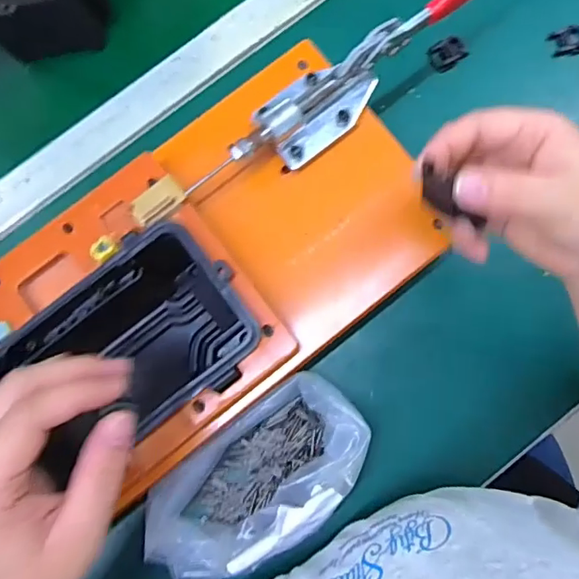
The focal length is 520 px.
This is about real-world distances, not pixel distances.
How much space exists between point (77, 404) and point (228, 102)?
23.5cm

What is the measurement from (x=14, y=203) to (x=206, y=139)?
8.04 inches

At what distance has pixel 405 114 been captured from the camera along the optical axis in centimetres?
43.9

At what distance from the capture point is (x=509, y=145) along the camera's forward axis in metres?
0.26

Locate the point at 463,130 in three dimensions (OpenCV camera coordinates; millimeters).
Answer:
(90, -82, 262)

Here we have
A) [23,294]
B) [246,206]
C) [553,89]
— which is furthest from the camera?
[553,89]

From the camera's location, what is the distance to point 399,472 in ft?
1.32

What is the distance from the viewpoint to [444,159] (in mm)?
257

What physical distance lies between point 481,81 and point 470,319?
0.21m

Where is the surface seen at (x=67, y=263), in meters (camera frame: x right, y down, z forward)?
(-0.140, -0.017, 0.342)

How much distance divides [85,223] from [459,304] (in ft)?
0.93

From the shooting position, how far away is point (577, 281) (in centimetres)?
29.0

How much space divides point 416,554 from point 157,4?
57.8cm

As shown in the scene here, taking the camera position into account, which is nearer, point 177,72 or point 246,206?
point 246,206

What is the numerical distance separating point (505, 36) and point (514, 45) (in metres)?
0.01

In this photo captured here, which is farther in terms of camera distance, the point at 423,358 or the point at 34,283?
the point at 423,358

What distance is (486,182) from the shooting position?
23.6cm

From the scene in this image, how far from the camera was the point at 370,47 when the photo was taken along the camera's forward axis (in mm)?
321

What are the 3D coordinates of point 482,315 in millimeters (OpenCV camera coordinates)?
(156, 21, 411)

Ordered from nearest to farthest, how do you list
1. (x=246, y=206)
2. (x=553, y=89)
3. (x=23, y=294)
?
1. (x=23, y=294)
2. (x=246, y=206)
3. (x=553, y=89)

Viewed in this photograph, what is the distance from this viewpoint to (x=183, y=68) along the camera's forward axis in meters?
0.47

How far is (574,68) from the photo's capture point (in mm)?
431

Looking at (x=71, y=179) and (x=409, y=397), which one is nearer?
(x=409, y=397)
